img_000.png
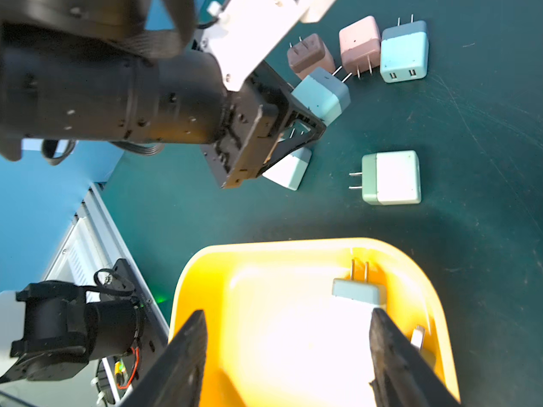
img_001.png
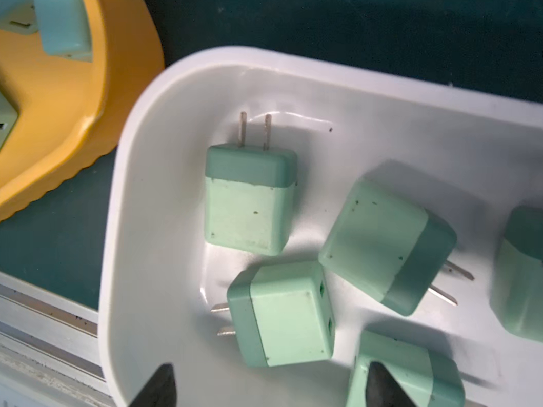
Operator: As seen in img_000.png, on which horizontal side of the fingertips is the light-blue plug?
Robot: right
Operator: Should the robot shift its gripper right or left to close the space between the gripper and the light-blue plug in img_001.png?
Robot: left
